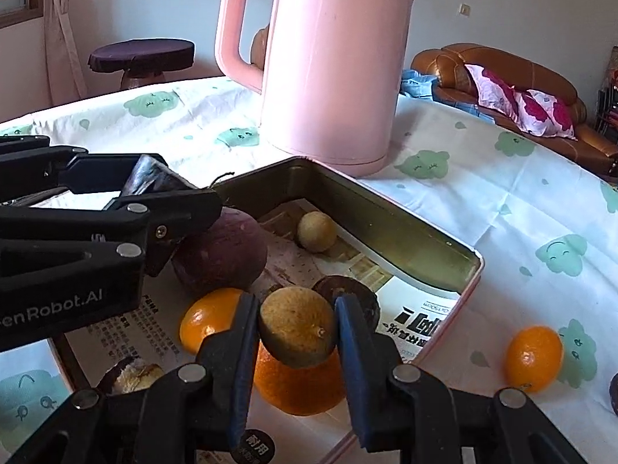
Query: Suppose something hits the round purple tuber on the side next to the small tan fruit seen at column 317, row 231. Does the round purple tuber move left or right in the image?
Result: Left
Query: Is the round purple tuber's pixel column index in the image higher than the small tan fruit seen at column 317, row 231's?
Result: No
